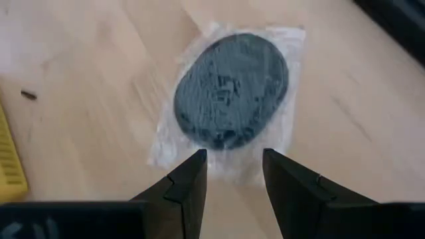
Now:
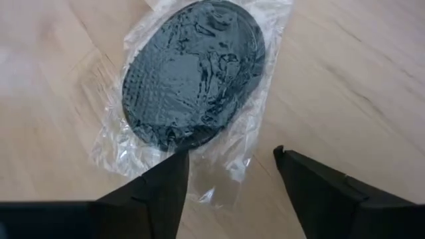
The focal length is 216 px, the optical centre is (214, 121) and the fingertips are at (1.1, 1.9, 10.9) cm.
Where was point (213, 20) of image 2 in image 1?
[248, 49]
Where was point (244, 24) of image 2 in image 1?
[272, 54]
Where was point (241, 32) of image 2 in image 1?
[270, 61]
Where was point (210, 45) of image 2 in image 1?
[248, 68]
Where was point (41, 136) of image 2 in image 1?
[94, 121]
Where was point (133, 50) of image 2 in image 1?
[183, 64]
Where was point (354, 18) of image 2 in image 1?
[352, 63]
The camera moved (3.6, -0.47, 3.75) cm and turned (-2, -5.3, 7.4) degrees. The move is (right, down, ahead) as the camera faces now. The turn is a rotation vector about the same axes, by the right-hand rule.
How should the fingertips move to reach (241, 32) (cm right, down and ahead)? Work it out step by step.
Match in image 1: (270, 61)
Lens distortion: small
With the camera's turn undone = (270, 61) rotated by (2, 5.3, -7.4) degrees = (283, 43)
Disparity in x = 283 − 241 = 42 px
Pixels from centre = 283 − 214 = 69 px
Depth = (focal length × move right − pixels from centre × move ahead) ÷ disparity = (216 × 3.6 − 69 × 3.75) ÷ 42 = (777.6 − 258.75) ÷ 42 = 518.85 ÷ 42 = 12.4 cm
Right of the camera = (x − centre x) × depth ÷ focal length = (241 − 214) × 12.4 ÷ 216 = 1.6 cm
Down from the camera = (y − centre y) × depth ÷ focal length = (32 − 121) × 12.4 ÷ 216 = -5.1 cm
Offset = (right, down, depth) − fingertips = (1.6, -5.1, 12.4) − (1.1, 1.9, 10.9) = (0.5, -7.0, 1.5) cm
If I closed now, would that point be between the fingertips? no
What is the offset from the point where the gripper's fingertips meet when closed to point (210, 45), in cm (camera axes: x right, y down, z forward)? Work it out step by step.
Match in image 1: (248, 68)
Lens distortion: small
With the camera's turn undone = (248, 68) rotated by (2, 5.3, -7.4) degrees = (261, 54)
Disparity in x = 261 − 210 = 51 px
Pixels from centre = 261 − 214 = 47 px
Depth = (focal length × move right − pixels from centre × move ahead) ÷ disparity = (216 × 3.6 − 47 × 3.75) ÷ 51 = (777.6 − 176.25) ÷ 51 = 601.35 ÷ 51 = 11.8 cm
Right of the camera = (x − centre x) × depth ÷ focal length = (210 − 214) × 11.8 ÷ 216 = -0.2 cm
Down from the camera = (y − centre y) × depth ÷ focal length = (45 − 121) × 11.8 ÷ 216 = -4.2 cm
Offset = (right, down, depth) − fingertips = (-0.2, -4.2, 11.8) − (1.1, 1.9, 10.9) = (-1.3, -6.1, 0.9) cm
If I closed now, would that point be between the fingertips? no
